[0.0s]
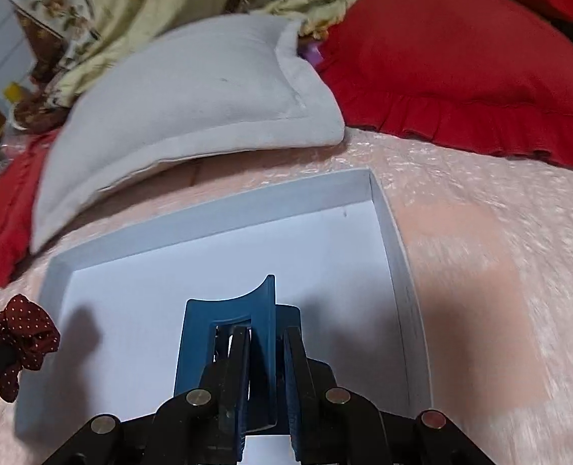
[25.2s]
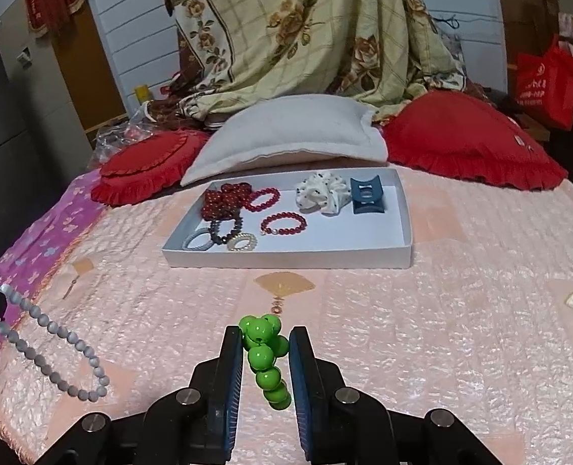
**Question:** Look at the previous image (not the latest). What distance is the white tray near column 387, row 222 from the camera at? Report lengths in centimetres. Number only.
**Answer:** 18.9

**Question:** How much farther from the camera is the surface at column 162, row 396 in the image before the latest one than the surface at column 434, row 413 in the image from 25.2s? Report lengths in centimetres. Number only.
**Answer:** 12.0

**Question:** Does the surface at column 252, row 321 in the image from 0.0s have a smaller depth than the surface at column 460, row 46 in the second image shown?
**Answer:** Yes

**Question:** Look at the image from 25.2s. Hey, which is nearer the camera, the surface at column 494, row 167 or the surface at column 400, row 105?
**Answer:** surface at column 494, row 167

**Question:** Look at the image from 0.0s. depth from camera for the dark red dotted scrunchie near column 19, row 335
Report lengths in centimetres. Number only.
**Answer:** 16.6

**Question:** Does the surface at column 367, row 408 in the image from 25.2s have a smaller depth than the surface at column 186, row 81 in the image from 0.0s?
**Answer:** Yes

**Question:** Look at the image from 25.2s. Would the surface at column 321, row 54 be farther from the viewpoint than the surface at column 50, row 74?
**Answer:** No

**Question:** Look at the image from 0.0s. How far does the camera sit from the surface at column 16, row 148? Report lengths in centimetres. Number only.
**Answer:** 62.5

